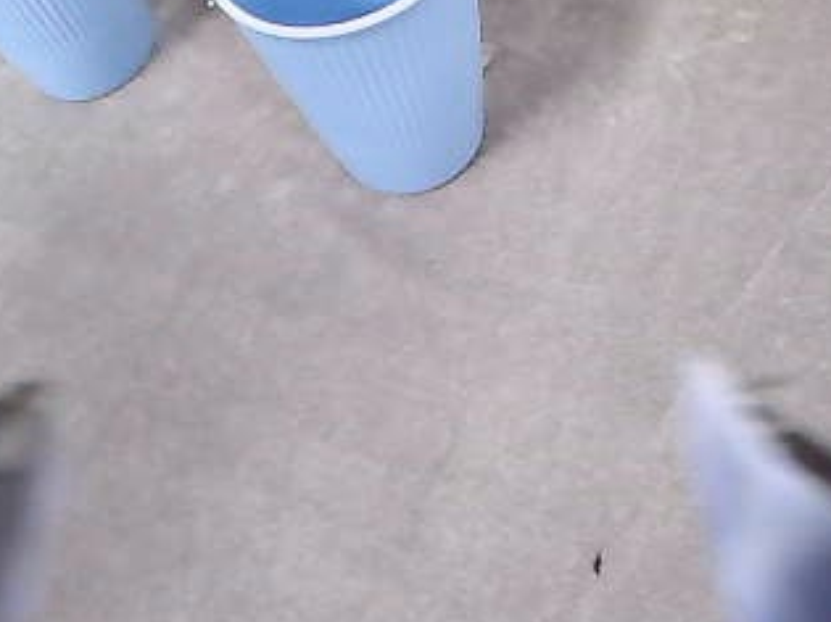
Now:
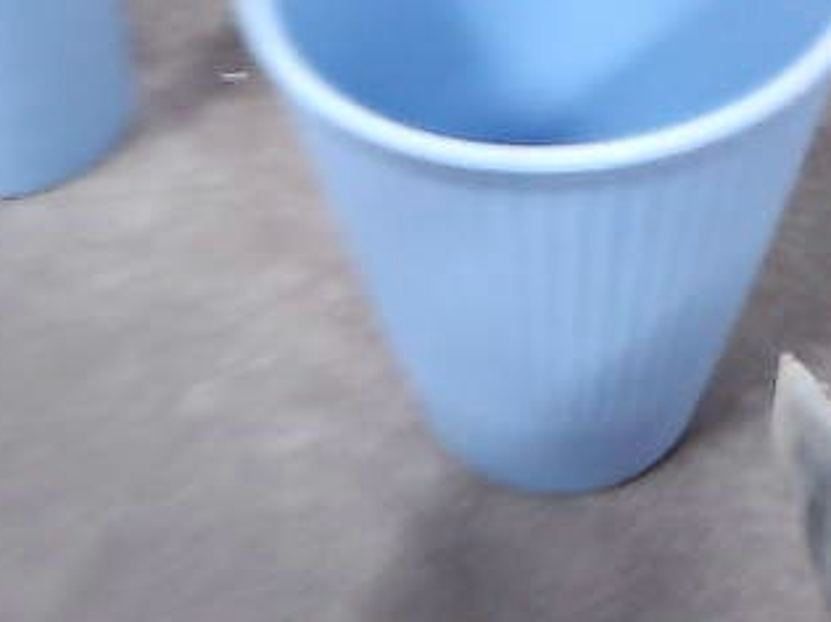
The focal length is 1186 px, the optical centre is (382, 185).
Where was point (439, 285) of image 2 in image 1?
[322, 92]
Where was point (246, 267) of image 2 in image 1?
[239, 111]
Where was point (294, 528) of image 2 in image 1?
[287, 234]
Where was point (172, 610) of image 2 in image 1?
[234, 282]
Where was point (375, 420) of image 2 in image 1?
[321, 176]
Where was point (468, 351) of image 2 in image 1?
[346, 122]
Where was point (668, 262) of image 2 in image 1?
[414, 62]
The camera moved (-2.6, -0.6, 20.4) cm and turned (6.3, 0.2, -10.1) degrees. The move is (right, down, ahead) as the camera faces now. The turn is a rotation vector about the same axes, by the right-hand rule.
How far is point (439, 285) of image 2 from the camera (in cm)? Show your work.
Match in image 1: (322, 92)
Lens distortion: small
Without the rotation = (322, 92) rotated by (-6.3, -0.2, 10.1) degrees = (324, 213)
Disparity in x = 324 - 439 = -115 px
Pixels from centre = 324 - 382 = -58 px
Depth = (focal length * move right - pixels from centre * move ahead) / disparity = (1186 * (-2.6) - (-58) * 20.4) / (-115) = (-3083.6 - (-1183.2)) / (-115) = -1900.4 / (-115) = 16.5 cm
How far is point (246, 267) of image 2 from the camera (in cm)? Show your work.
Match in image 1: (239, 111)
Lens distortion: small
Without the rotation = (239, 111) rotated by (-6.3, -0.2, 10.1) degrees = (239, 217)
Disparity in y = 217 - 267 = -50 px
Pixels from centre = 217 - 185 = 32 px
Depth = (focal length * move down - pixels from centre * move ahead) / disparity = (1186 * (-0.6) - 32 * 20.4) / (-50) = (-711.6 - 652.8) / (-50) = -1364.4 / (-50) = 27.3 cm
